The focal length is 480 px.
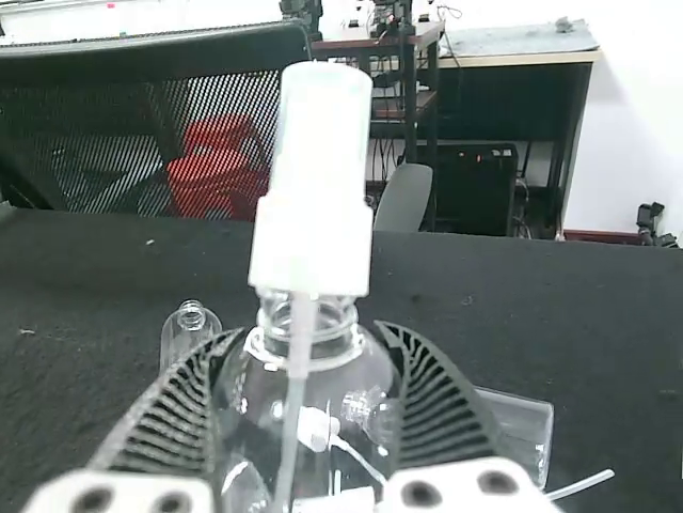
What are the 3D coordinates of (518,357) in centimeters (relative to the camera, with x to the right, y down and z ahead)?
(11.0, 6.3, 29.1)

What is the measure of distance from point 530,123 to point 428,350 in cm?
173.7

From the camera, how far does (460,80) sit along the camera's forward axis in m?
1.601

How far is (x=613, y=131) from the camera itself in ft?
5.016

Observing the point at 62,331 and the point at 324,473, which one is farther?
the point at 62,331

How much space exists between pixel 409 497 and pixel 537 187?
1.870m

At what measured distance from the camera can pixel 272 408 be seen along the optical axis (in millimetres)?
102

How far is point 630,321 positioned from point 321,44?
1035 millimetres

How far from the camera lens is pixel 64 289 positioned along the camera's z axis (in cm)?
41.3

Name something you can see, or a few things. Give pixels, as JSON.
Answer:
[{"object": "clear bottle", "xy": [347, 389]}]

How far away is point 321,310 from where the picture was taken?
0.100 m

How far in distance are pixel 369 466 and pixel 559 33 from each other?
5.696 ft

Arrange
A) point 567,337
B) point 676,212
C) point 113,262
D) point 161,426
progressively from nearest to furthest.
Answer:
point 161,426 < point 567,337 < point 113,262 < point 676,212

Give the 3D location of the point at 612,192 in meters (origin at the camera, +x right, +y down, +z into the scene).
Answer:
(0.906, -0.196, 1.593)

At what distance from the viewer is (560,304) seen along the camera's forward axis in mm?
323

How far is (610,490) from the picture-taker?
0.727 ft

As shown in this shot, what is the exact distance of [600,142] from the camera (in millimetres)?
1571

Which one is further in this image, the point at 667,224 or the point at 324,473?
the point at 667,224
